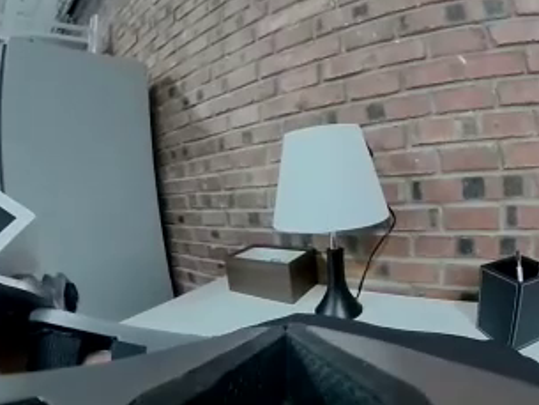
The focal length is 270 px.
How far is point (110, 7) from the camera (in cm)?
122.8
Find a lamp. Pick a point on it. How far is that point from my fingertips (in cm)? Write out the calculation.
Where the fingertips would meet: pixel (269, 319), depth ~ 10.7 cm
Lamp: pixel (329, 190), depth ~ 42.2 cm
Forward = object depth - fingertip depth = 42.2 - 10.7 = 31.5 cm
Right of the fingertips ~ 7.6 cm
Down from the fingertips ~ -6.0 cm
Straight-line distance = sqrt(forward**2 + right**2 + down**2) = sqrt(31.5**2 + 7.6**2 + (-6.0)**2) = 33.0 cm
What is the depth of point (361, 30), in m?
0.544
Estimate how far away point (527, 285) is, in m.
0.285
